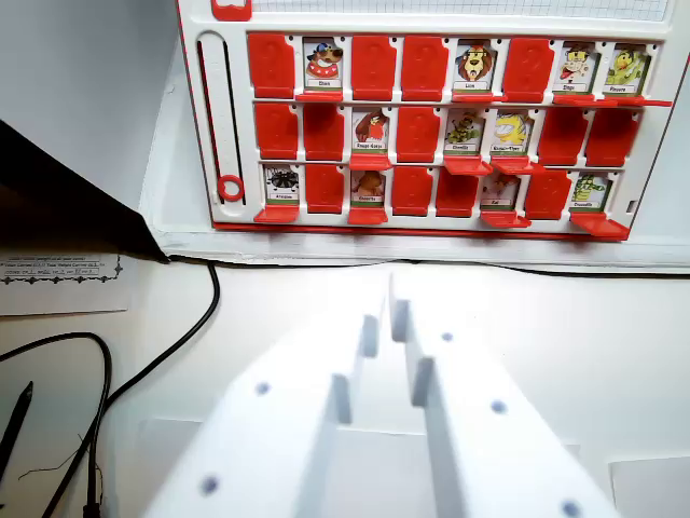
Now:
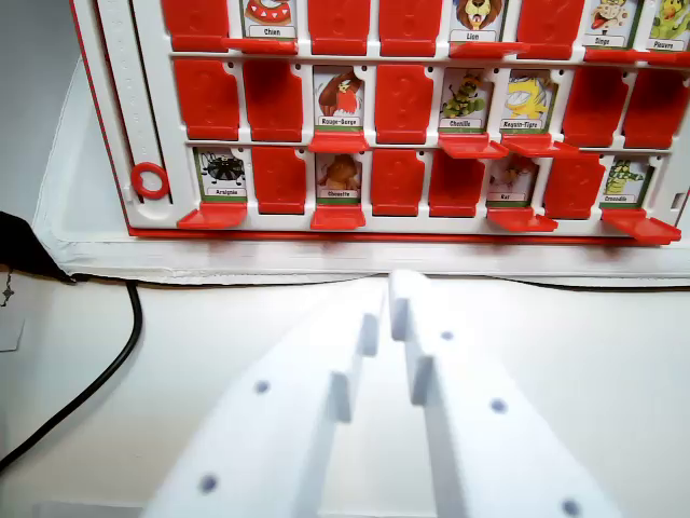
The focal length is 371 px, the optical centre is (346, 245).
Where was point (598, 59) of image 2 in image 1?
[563, 102]
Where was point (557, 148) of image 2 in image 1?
[532, 167]
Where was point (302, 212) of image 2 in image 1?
[340, 211]
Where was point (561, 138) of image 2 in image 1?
[536, 159]
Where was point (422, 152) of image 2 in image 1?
[431, 168]
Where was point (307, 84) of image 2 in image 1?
[348, 120]
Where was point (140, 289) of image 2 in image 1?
[217, 267]
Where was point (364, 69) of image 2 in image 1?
[390, 109]
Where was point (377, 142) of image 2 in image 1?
[398, 161]
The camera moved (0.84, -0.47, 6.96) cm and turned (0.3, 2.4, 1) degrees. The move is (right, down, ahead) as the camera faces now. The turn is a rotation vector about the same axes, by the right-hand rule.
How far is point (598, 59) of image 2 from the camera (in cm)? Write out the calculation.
Match in image 1: (563, 102)
Lens distortion: small
Corrected for the turn = (563, 102) rotated by (-0.3, -2.4, -1) degrees = (540, 104)
Shift in x = 540 - 598 = -58 px
Pixels from centre = 540 - 346 = 194 px
Depth = (focal length · move right - pixels from centre · move ahead) / shift = (371 · 0.84 - 194 · 6.96) / (-58) = (311.64 - 1350.24) / (-58) = -1038.6 / (-58) = 17.9 cm
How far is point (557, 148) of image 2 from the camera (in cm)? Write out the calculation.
Match in image 1: (532, 167)
Lens distortion: small
Corrected for the turn = (532, 167) rotated by (-0.3, -2.4, -1) degrees = (511, 168)
Shift in x = 511 - 557 = -46 px
Pixels from centre = 511 - 346 = 165 px
Depth = (focal length · move right - pixels from centre · move ahead) / shift = (371 · 0.84 - 165 · 6.96) / (-46) = (311.64 - 1148.4) / (-46) = -836.76 / (-46) = 18.2 cm
